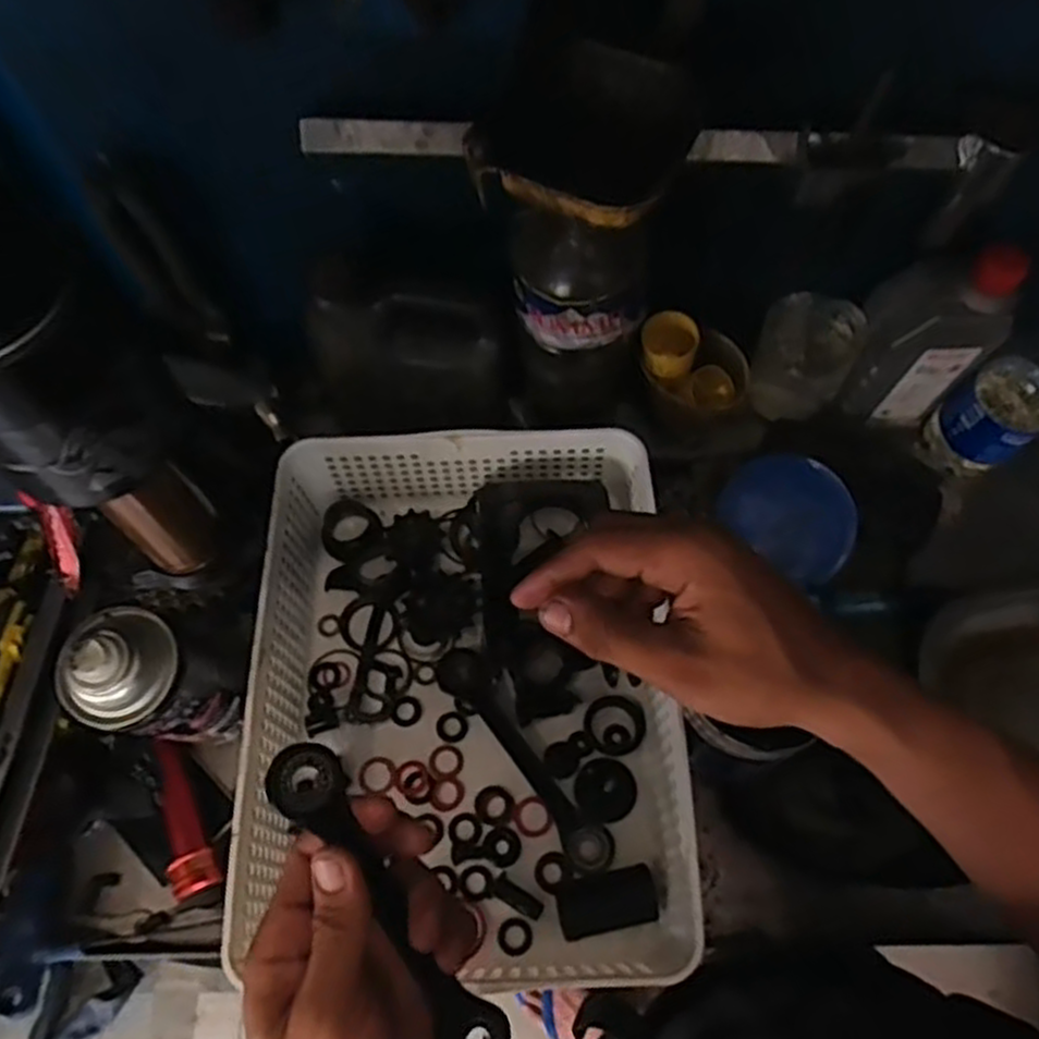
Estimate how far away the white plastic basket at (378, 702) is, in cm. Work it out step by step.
Edges: (474, 429), (474, 991)
Actual size: about 35.6 cm
Size in pixels = 991 - 429 = 562 px
Focal length: about 830 px
Depth = focal length * actual size / size in pixels = 830 * 35.6 / 562 = 52.6 cm
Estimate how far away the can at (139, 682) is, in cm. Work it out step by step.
Edges: (54, 673), (246, 673)
Actual size: about 10.8 cm
Size in pixels = 246 - 54 = 192 px
Depth = focal length * actual size / size in pixels = 830 * 10.8 / 192 = 46.7 cm
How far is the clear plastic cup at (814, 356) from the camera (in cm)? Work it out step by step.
Edges: (807, 292), (807, 418)
Actual size: about 9.6 cm
Size in pixels = 418 - 292 = 126 px
Depth = focal length * actual size / size in pixels = 830 * 9.6 / 126 = 63.2 cm
